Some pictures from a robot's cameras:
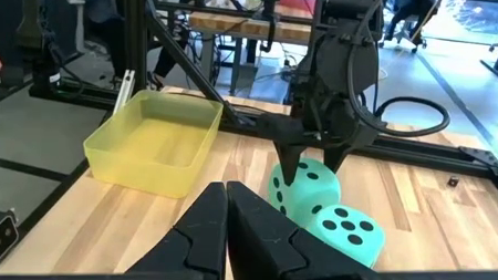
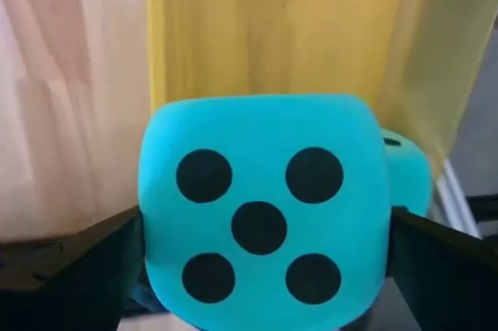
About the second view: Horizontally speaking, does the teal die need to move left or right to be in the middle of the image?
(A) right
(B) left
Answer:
(A) right
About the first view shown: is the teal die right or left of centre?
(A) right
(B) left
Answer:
(A) right
